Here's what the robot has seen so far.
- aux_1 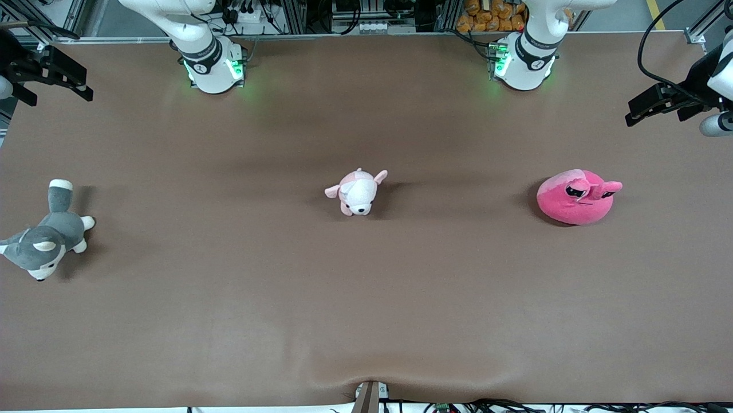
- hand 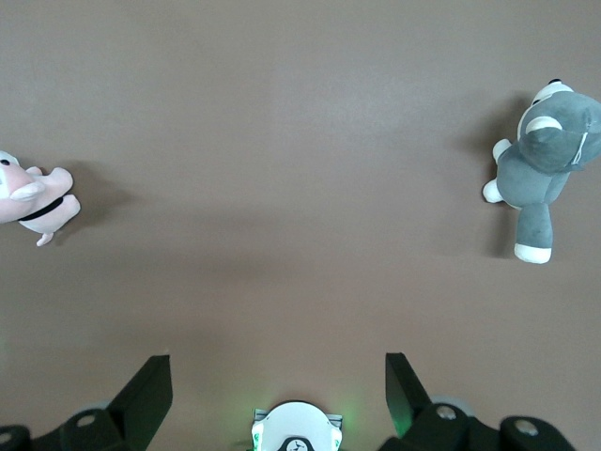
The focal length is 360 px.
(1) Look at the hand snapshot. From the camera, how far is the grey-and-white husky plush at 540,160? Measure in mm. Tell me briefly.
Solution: That's 532 mm.
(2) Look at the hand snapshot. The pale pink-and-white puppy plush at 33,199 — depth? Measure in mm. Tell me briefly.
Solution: About 566 mm.
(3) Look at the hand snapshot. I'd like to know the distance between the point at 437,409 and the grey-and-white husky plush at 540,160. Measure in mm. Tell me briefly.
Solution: Approximately 550 mm.
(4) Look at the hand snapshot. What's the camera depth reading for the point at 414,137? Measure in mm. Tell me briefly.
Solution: Approximately 641 mm.
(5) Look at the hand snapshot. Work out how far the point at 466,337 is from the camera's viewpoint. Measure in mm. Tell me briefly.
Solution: Estimated at 717 mm.
